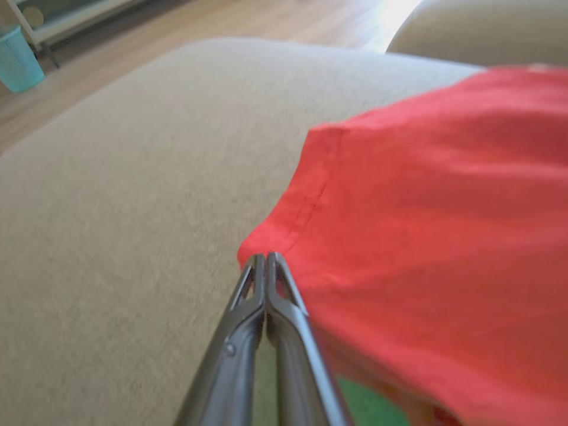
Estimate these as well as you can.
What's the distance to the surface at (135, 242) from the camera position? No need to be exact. 19 cm
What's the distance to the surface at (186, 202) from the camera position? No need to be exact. 21 cm
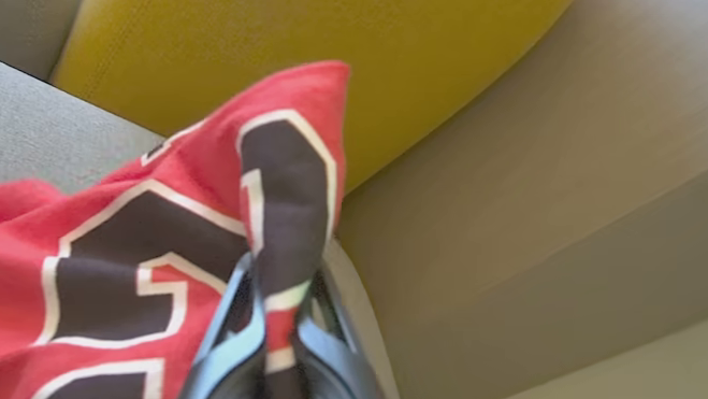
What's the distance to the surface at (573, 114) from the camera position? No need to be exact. 50 cm
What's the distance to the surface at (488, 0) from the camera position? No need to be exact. 43 cm
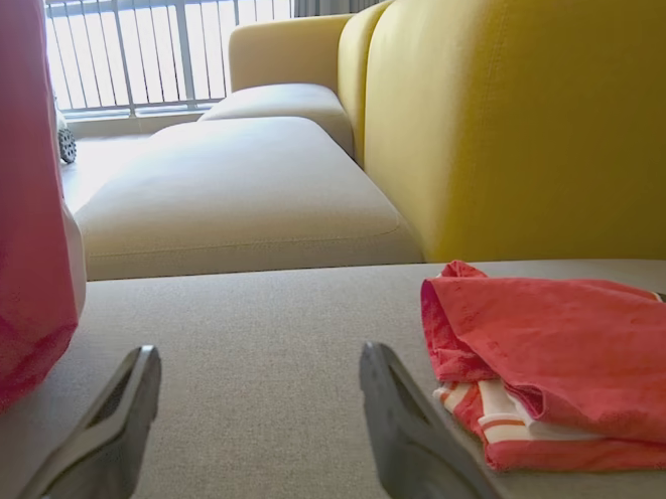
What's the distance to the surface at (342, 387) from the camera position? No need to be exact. 31 cm
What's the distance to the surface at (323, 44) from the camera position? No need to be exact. 284 cm
